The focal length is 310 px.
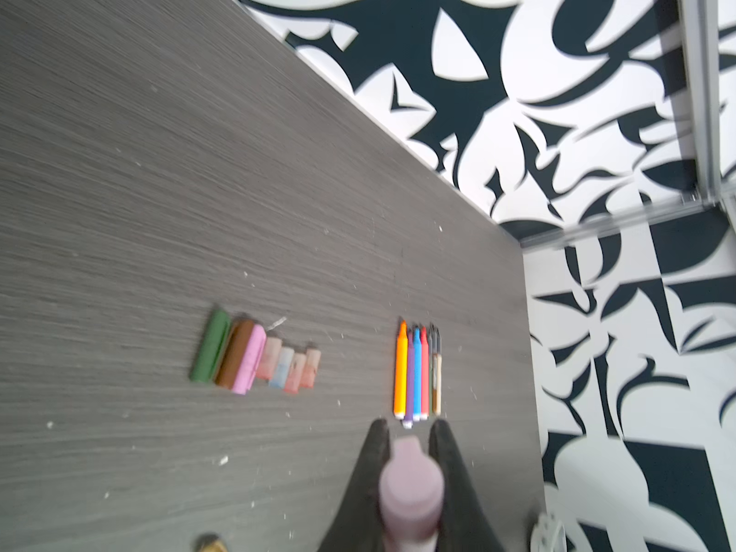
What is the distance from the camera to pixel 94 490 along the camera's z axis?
241 millimetres

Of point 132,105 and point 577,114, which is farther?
point 577,114

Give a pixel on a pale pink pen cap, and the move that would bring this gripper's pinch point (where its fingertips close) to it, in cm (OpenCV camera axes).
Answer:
[410,488], offset (-0.3, -0.9, -3.5)

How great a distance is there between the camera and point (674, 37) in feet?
1.179

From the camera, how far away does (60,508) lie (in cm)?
23.1

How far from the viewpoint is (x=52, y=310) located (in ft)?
0.800

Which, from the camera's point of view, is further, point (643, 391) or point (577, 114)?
point (643, 391)

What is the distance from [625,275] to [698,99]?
0.398 m

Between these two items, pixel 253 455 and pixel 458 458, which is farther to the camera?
pixel 253 455

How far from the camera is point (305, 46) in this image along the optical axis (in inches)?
17.59

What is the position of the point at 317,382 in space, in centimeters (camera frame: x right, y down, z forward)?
(-5.3, 11.1, 36.0)

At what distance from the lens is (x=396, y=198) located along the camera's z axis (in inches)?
20.16

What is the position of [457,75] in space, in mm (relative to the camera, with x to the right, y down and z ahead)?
(140, -292, 454)

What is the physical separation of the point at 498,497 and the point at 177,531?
0.510m

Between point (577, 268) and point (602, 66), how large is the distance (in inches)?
20.00

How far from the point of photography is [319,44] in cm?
44.1

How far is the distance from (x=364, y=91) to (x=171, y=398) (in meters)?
0.464

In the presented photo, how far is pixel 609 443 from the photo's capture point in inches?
25.14
